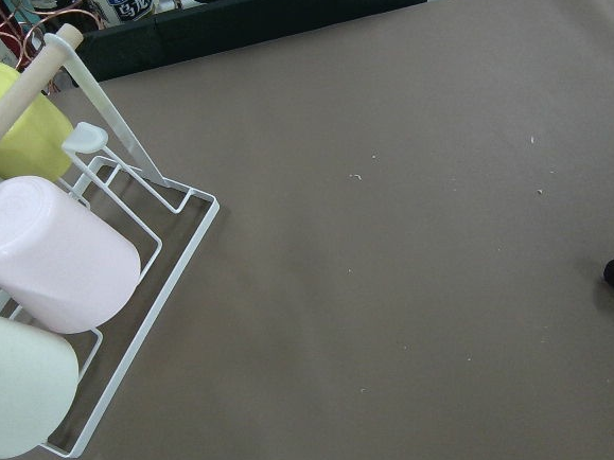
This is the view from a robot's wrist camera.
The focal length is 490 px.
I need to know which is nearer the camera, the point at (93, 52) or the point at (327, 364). the point at (327, 364)
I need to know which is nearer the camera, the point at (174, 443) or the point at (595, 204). the point at (174, 443)
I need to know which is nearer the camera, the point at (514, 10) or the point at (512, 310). the point at (512, 310)
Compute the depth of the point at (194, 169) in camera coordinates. 46.2 cm
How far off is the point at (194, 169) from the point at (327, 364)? 21.6 cm
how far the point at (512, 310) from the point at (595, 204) 12.9 cm
